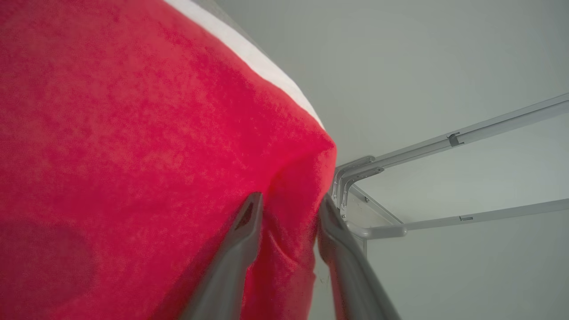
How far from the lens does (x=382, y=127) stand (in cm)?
71.3

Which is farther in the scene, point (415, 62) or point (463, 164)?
point (463, 164)

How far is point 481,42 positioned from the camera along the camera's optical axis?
1.501ft

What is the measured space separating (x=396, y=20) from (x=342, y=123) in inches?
12.39

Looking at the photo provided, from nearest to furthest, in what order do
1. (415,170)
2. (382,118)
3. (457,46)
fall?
(457,46) < (382,118) < (415,170)

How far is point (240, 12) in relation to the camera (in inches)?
19.58

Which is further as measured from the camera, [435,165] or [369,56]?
[435,165]

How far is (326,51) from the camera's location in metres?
0.542

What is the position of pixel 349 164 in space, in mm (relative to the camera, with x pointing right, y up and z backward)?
(266, 56, -889)

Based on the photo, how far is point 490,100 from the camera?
1.850 ft

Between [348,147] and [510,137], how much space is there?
0.468 metres

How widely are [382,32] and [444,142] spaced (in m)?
0.429

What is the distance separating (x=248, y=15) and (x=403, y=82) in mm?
424

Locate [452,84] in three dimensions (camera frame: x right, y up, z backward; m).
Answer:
(0.435, 0.242, -0.550)

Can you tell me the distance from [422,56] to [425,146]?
0.334m

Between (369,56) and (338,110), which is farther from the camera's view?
(338,110)

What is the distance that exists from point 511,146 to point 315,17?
673 millimetres

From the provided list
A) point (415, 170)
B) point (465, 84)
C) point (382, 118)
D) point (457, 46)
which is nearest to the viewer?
point (457, 46)

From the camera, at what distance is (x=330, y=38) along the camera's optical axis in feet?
1.692

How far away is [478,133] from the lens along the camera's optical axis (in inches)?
25.21

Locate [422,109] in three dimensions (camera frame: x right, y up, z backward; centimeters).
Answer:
(40.4, 20.0, -63.0)

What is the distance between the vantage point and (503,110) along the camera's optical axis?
1.895 feet

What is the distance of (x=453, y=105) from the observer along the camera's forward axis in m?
0.600
